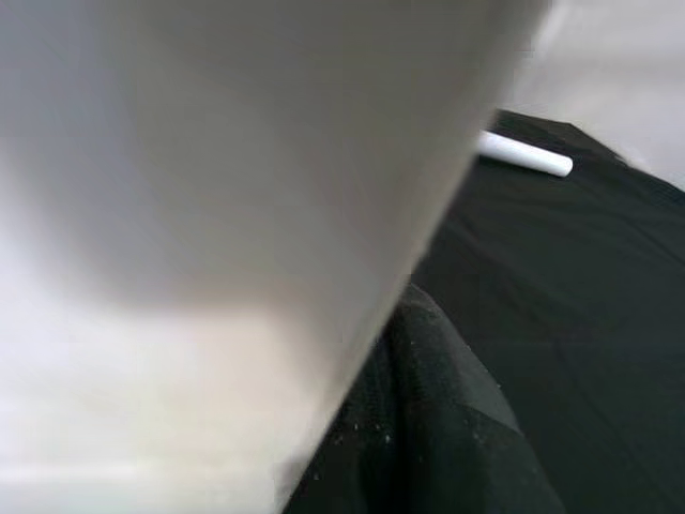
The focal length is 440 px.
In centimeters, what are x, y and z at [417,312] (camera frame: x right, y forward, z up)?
(1.2, 7.3, -0.9)

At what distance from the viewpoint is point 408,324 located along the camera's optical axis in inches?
2.84

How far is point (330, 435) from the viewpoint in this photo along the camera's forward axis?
0.206 feet

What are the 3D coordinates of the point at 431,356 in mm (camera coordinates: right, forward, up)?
(13, 68, -15)

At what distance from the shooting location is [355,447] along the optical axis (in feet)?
0.198

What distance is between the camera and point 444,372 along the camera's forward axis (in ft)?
0.218

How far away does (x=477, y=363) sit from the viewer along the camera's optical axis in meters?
0.069

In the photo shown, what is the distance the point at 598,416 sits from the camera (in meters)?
0.239

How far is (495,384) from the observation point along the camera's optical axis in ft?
0.221

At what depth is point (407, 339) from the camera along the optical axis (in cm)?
7.1

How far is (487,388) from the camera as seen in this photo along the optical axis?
6.5 cm
